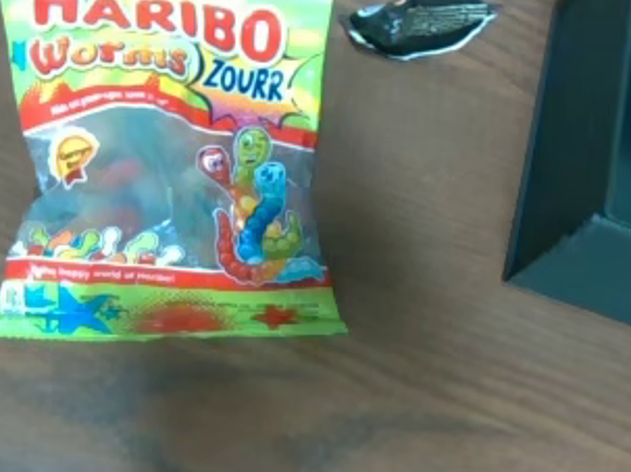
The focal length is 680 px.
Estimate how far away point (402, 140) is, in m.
0.344
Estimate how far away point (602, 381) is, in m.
0.332
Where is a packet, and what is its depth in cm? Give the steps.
Location: (167, 44)
Edges: (28, 147), (313, 147)
Size in the image = 313 − 28 = 285 px
True size ≈ 12.4 cm
Distance from the camera = focal length × true size / size in the image = 680 × 12.4 / 285 = 29.6 cm
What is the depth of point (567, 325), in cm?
33.6
